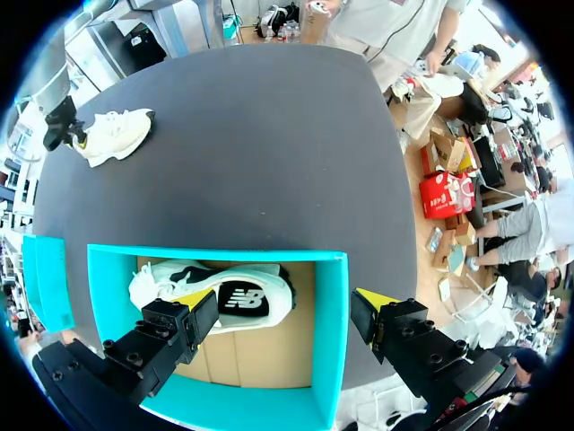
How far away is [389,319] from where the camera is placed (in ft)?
0.207

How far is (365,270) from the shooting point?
12.99 inches

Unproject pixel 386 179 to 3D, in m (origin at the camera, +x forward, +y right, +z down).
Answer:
(0.362, 0.217, -0.087)

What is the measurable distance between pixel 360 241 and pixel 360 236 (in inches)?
0.40

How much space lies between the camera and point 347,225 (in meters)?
0.341

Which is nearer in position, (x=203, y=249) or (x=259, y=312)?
(x=259, y=312)

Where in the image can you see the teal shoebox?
[332, 341]

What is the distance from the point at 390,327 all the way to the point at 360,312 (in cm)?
3.2

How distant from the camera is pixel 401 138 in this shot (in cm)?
117.7

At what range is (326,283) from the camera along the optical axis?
24.5 centimetres

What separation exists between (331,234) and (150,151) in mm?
440

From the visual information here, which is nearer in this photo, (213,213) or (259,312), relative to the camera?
(259,312)

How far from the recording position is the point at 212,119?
0.358 metres

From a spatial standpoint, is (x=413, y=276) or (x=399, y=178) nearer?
(x=413, y=276)

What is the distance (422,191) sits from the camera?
1157 mm

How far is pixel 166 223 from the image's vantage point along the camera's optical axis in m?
0.319

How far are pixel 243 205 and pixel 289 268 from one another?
0.449ft

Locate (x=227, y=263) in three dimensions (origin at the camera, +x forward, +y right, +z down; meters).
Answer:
(0.311, -0.100, 0.075)
